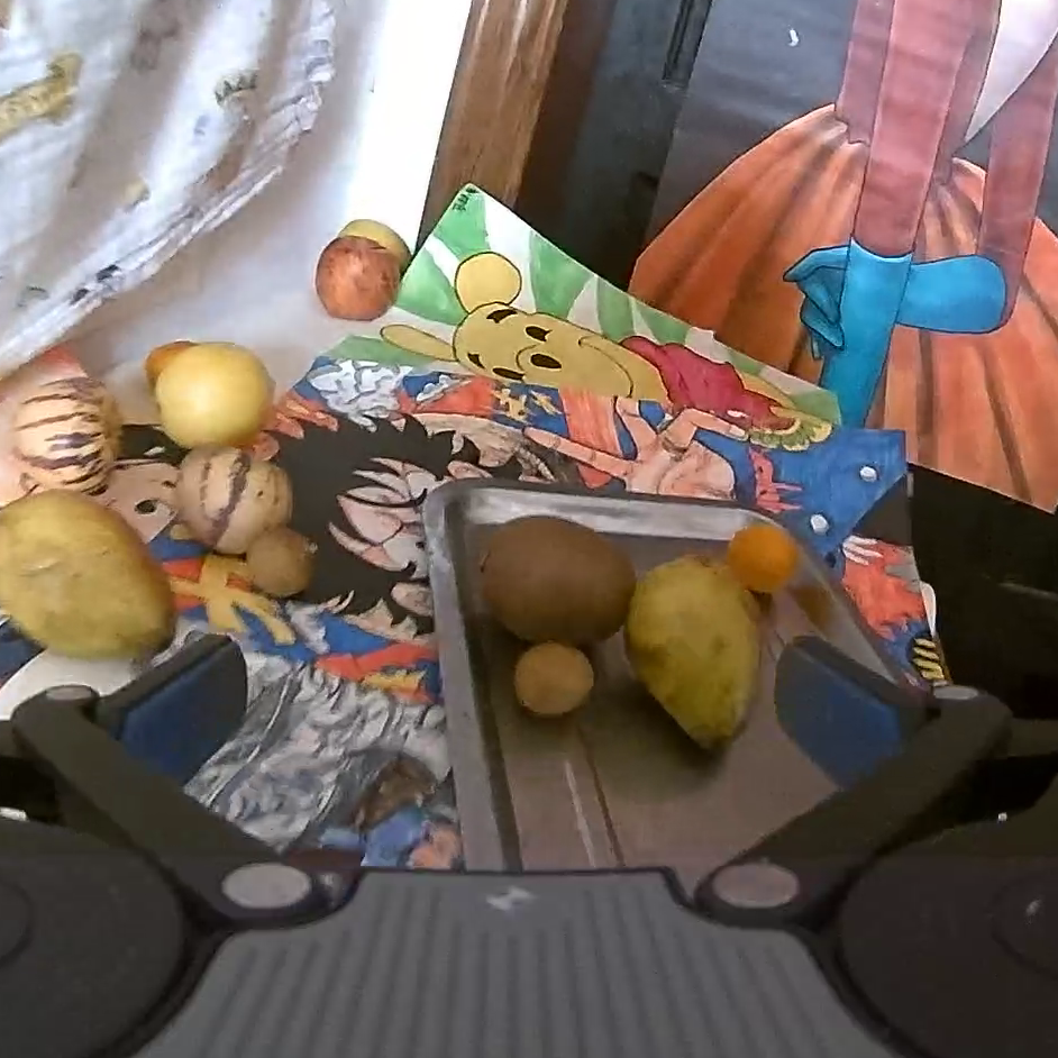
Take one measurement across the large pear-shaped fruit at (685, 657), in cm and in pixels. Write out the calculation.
True size ≈ 5.3 cm
Edge pixels: (649, 690), (752, 598)
Apparent size = √((752 − 649)² + (690 − 598)²) = 138 px
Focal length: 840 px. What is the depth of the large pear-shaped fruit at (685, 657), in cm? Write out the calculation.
Depth = focal length × true size ÷ apparent size = 840 × 5.3 ÷ 138 = 32.3 cm
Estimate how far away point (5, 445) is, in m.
0.34
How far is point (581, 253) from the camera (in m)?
0.91
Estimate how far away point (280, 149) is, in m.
0.51
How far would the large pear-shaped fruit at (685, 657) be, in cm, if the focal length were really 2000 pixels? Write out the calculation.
Depth = focal length × true size ÷ apparent size = 2000 × 5.3 ÷ 138 = 76.8 cm
